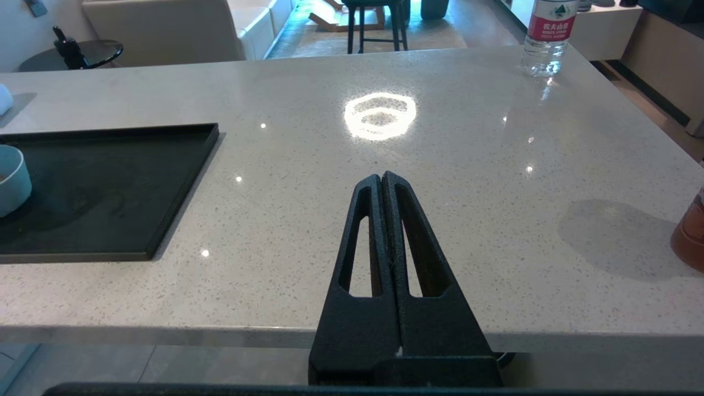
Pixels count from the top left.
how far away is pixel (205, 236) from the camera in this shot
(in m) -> 0.380
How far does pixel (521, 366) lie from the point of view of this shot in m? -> 0.829
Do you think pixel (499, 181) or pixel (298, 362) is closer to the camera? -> pixel (499, 181)
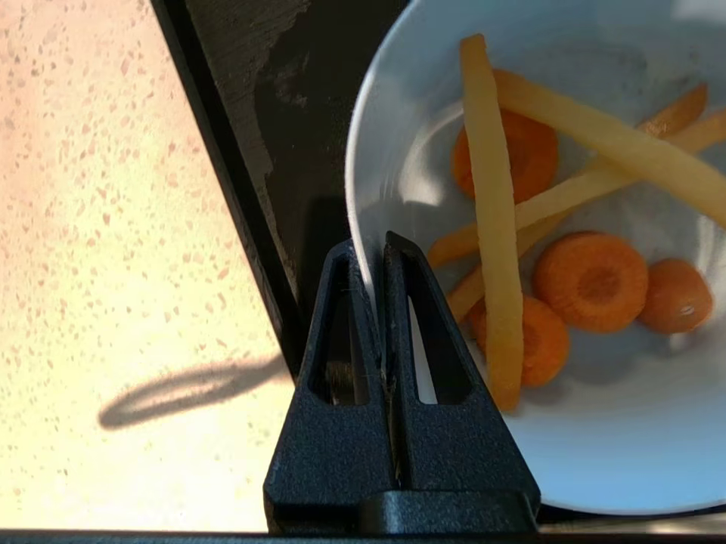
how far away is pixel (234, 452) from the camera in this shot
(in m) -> 0.200
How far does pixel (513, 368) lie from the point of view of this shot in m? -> 0.129
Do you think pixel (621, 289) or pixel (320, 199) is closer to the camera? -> pixel (621, 289)
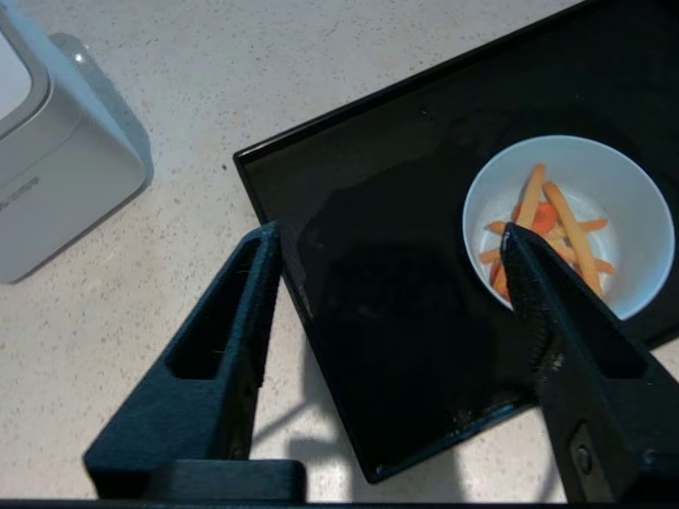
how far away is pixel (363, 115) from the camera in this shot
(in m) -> 0.361
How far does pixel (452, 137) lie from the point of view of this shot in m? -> 0.350
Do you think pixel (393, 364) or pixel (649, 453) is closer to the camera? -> pixel (649, 453)
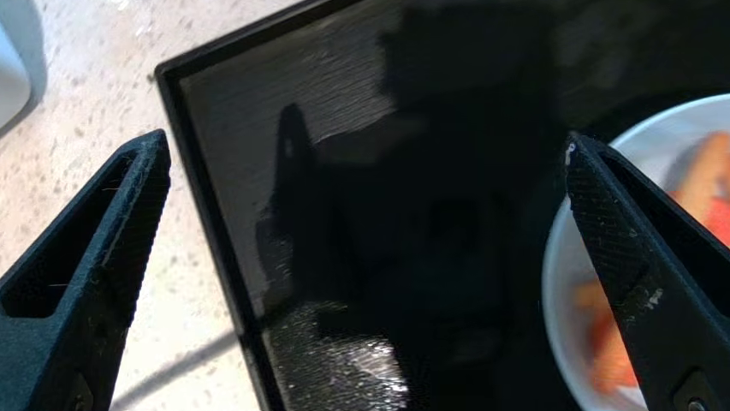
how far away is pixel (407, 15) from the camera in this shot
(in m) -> 0.237
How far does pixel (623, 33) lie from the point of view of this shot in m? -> 0.229
